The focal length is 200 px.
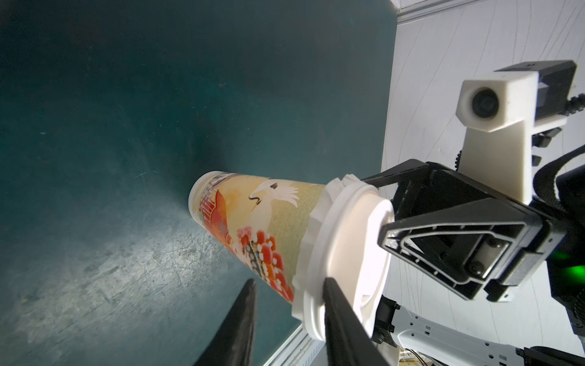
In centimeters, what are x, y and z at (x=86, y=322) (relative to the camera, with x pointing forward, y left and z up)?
(16.1, 16.0, -10.6)

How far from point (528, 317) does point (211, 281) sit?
0.814m

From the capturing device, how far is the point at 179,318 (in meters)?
0.218

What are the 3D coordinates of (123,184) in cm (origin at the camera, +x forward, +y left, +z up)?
(16.6, 13.4, -0.5)

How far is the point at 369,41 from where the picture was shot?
0.461 metres

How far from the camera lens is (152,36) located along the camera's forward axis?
16.5 cm

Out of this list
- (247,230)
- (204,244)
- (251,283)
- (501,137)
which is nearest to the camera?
(251,283)

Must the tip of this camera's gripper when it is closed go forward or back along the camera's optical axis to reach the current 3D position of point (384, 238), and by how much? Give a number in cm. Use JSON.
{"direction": "forward", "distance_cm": 3.6}

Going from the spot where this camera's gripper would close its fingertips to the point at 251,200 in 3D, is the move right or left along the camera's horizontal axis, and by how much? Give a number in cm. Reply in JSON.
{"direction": "left", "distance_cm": 2.7}

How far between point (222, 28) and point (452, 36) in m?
0.664

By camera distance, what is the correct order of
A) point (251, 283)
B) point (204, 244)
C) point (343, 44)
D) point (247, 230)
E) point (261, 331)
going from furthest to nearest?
point (343, 44)
point (261, 331)
point (204, 244)
point (247, 230)
point (251, 283)

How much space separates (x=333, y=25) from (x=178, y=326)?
456 mm

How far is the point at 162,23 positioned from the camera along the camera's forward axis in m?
0.169

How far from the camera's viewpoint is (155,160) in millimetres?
180

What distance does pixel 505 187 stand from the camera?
15.5cm

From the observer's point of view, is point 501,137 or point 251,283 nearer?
point 251,283

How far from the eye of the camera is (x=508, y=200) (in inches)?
5.55

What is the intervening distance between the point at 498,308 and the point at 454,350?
0.328 metres

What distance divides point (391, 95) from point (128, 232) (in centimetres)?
73.3

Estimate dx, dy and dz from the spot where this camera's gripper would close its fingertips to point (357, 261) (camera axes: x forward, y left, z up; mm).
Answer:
(6, -34, 12)

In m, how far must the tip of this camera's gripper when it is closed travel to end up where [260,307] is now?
0.263

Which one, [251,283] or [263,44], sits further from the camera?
[263,44]

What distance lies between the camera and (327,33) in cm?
34.0

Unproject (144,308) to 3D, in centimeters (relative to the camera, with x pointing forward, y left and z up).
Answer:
(19.1, 13.6, -11.4)

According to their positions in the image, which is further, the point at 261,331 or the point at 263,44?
the point at 261,331

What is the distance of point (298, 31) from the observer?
0.948 ft

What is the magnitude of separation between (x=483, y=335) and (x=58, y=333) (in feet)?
3.034
